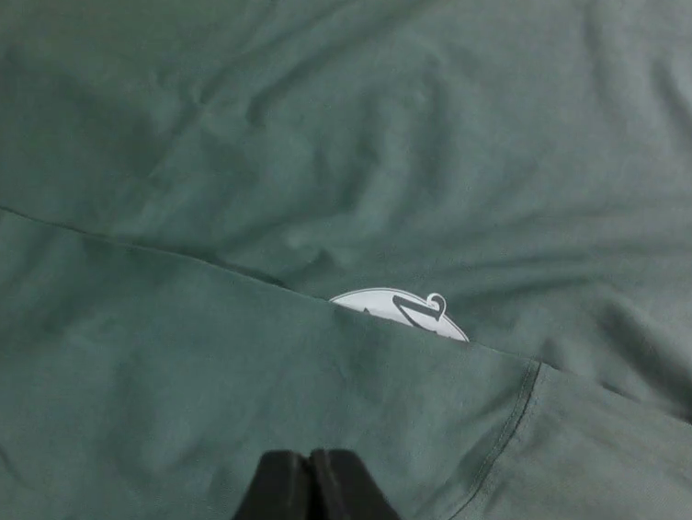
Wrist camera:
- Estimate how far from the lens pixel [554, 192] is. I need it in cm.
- About 38.2 centimetres from the camera.
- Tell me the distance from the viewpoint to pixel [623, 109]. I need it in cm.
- Its depth is about 39.9 centimetres.
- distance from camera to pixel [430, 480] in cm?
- It's 32.9 centimetres away.
